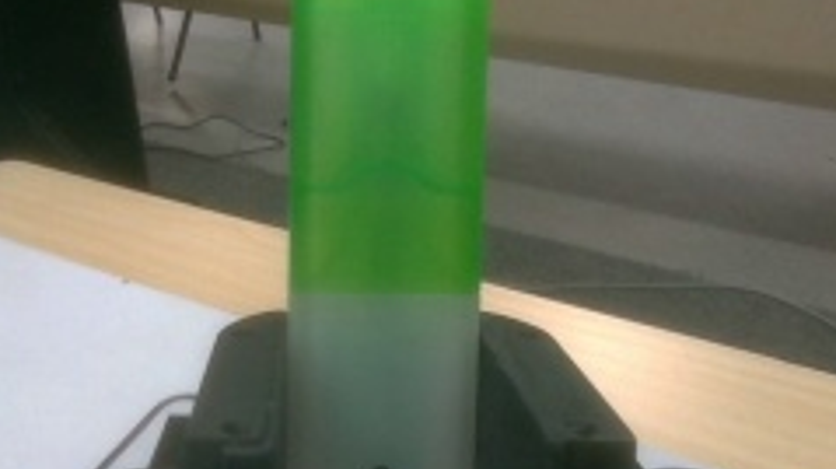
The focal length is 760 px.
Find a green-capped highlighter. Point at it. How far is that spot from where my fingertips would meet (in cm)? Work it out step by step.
Where the fingertips would meet: pixel (370, 366), depth ≈ 11.2 cm
Green-capped highlighter: pixel (390, 15), depth ≈ 7.4 cm
Forward = object depth − fingertip depth = 7.4 − 11.2 = -3.8 cm
Right of the fingertips ≈ -0.1 cm
Down from the fingertips ≈ -3.7 cm
Straight-line distance = √(forward² + right² + down²) = √((-3.8)² + (-0.1)² + (-3.7)²) = 5.3 cm
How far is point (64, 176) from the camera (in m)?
0.487
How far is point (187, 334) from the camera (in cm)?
33.1
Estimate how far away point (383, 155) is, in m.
0.076
